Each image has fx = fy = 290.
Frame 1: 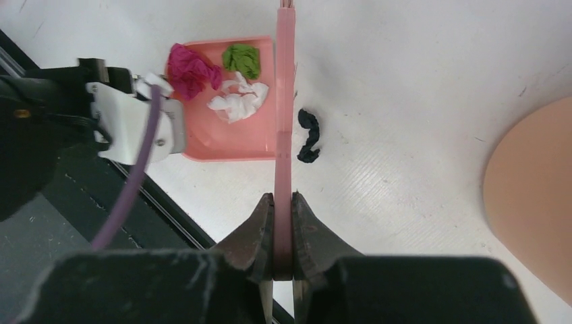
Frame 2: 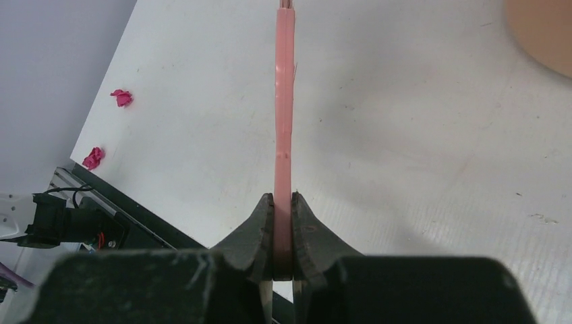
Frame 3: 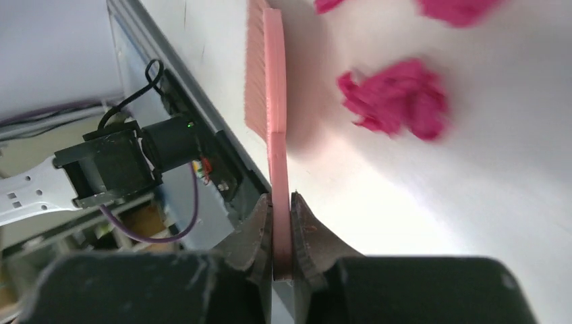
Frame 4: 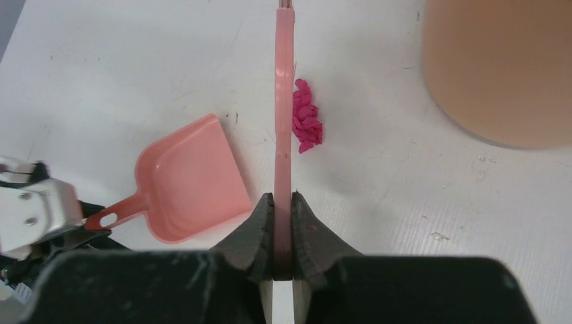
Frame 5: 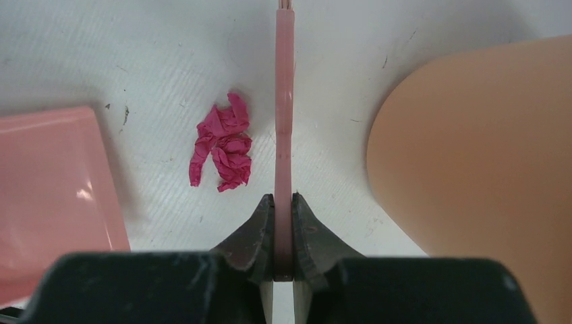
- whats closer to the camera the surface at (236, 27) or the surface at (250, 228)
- The surface at (250, 228) is the nearer one.
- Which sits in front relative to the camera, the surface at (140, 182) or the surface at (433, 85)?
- The surface at (433, 85), by the look of it.
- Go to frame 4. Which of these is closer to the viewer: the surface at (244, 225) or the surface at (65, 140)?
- The surface at (244, 225) is closer to the camera.
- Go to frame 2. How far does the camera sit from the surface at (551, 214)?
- Close to 0.230 metres.
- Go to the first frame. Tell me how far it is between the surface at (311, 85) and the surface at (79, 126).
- Looks like 0.255 metres.
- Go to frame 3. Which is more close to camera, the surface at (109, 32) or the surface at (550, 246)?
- That would be the surface at (550, 246).
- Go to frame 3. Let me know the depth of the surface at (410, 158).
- 0.166 metres from the camera.
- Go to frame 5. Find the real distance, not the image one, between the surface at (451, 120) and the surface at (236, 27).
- ~0.200 metres
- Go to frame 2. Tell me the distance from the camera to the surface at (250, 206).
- 0.389 metres, roughly.
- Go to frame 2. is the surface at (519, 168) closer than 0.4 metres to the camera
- yes
